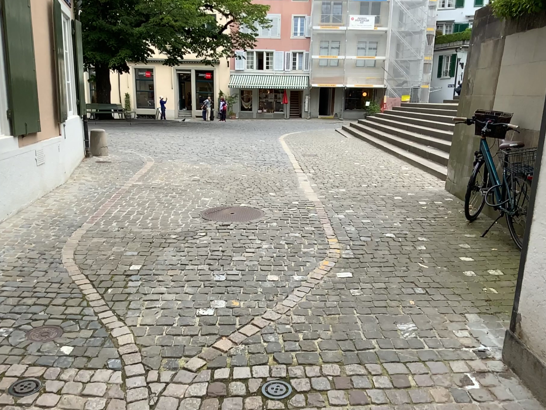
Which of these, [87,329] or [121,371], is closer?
[121,371]

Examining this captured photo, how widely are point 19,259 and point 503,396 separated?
3521 mm

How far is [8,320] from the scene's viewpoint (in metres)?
2.85

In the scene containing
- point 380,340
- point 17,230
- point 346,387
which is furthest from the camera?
point 17,230

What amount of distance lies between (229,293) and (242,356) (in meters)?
0.82

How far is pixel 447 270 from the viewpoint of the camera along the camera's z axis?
148 inches

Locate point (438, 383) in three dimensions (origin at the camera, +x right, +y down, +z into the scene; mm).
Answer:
(798, 859, 2317)

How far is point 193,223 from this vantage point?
4942 millimetres

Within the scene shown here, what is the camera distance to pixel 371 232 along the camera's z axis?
4800 millimetres

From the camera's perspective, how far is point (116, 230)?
464cm

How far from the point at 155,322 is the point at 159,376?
1.85 feet

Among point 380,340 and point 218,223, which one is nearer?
point 380,340

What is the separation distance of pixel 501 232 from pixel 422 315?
2.23 metres

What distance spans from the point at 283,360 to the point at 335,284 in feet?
3.62

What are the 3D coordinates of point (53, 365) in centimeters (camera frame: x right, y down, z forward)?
(-112, 82, 242)

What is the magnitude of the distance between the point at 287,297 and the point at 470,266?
1573 millimetres

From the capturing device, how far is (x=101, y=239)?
14.5ft

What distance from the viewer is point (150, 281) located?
3515 millimetres

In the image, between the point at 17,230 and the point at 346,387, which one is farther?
the point at 17,230

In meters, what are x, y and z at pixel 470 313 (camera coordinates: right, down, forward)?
(1.24, 0.68, 3.02)

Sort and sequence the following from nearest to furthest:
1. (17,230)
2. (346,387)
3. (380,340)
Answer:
(346,387), (380,340), (17,230)

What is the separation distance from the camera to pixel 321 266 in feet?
12.8

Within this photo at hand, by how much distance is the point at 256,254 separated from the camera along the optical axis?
13.6 feet
